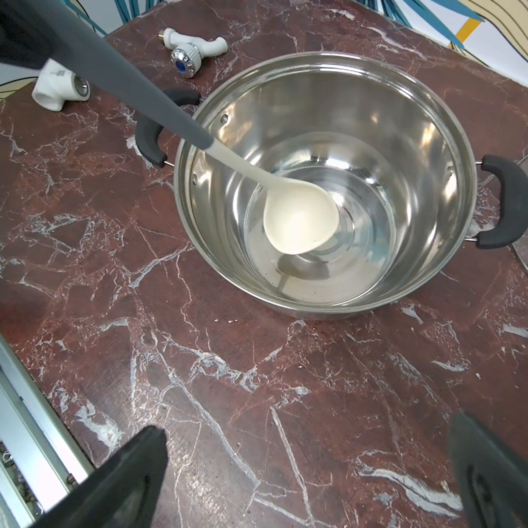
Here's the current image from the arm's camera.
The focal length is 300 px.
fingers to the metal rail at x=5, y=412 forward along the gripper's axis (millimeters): 134
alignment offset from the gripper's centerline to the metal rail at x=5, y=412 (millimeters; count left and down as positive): (298, 169)
